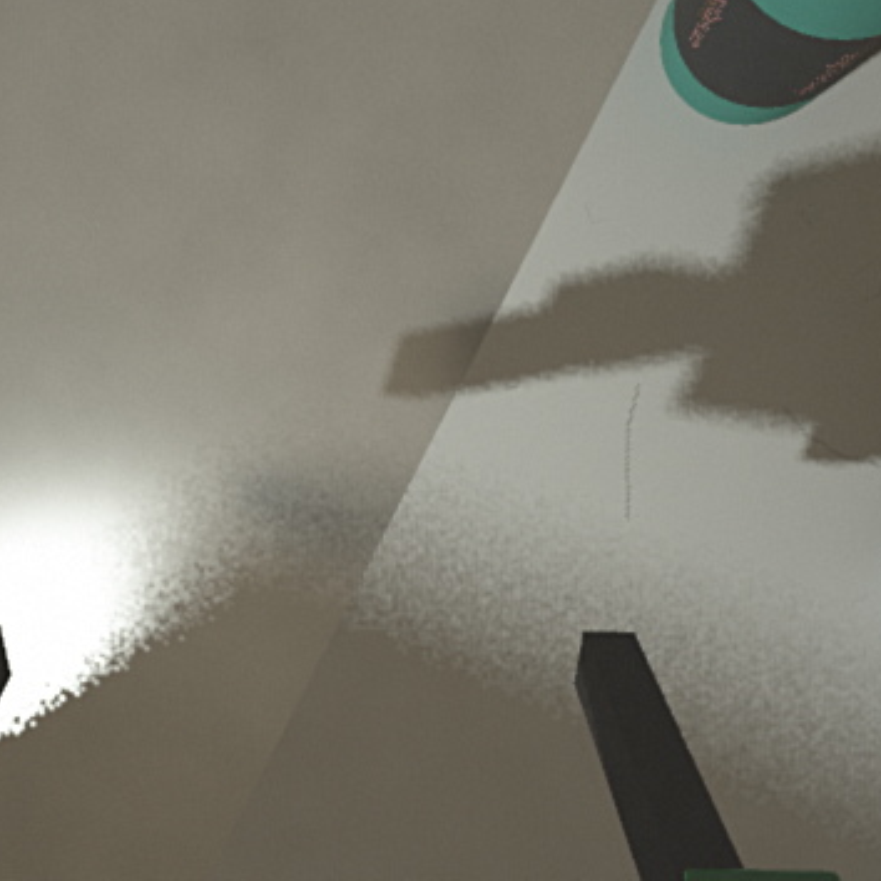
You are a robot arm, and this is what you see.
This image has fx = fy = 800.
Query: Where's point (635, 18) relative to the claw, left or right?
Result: right
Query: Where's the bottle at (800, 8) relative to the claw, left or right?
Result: right
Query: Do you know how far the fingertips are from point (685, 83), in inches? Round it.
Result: about 6 in
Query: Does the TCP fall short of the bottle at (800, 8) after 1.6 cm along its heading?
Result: yes
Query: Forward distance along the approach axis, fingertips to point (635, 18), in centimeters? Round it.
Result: about 11 cm
